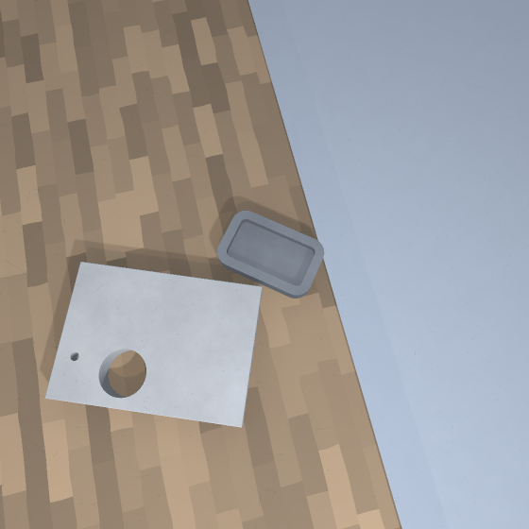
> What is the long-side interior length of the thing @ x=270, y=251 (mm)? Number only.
77
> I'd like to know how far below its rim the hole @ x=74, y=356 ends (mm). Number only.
13
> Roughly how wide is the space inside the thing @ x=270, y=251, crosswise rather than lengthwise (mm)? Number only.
41
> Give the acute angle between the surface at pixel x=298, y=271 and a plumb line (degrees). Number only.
90
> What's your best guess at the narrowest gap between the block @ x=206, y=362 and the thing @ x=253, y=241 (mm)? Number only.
6
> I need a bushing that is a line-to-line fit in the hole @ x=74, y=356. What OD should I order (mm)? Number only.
7
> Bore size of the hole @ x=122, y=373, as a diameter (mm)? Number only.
41
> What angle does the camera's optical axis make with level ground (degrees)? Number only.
75
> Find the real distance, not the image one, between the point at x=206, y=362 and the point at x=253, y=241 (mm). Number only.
122
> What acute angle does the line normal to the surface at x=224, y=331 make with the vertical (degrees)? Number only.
0
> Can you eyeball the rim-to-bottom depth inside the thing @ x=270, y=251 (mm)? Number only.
8
